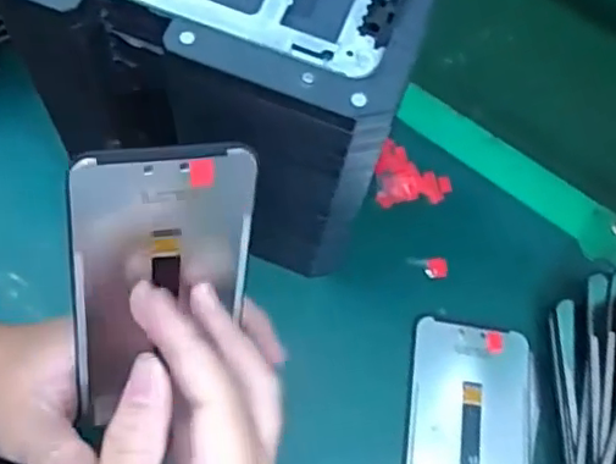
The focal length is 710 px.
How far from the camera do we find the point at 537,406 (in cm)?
46.6

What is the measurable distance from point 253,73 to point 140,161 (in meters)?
0.063

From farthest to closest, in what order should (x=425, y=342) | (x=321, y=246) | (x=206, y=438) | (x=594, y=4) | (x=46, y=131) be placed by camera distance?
(x=594, y=4)
(x=46, y=131)
(x=425, y=342)
(x=321, y=246)
(x=206, y=438)

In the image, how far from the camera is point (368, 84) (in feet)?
0.965

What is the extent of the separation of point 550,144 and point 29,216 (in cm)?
39.4

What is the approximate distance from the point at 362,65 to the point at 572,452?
26.9 cm

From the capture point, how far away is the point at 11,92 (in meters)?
0.532

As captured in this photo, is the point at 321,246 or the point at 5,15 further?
the point at 321,246

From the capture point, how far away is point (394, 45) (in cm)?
30.2

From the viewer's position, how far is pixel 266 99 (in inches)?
11.70

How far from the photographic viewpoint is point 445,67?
0.565m

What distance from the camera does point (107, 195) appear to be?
27.5 cm

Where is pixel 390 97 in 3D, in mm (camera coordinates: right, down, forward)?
(35, -57, 296)

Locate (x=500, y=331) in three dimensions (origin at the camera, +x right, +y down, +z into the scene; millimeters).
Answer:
(125, 63, 478)

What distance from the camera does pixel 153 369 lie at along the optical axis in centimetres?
27.3

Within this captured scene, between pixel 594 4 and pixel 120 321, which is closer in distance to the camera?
pixel 120 321

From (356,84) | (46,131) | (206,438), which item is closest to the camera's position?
(206,438)

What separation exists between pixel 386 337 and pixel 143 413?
0.232m

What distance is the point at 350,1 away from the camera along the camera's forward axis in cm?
30.9

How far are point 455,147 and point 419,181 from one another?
39mm

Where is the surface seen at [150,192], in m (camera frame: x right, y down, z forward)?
(-0.062, -0.016, 0.277)

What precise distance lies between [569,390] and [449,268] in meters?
0.105
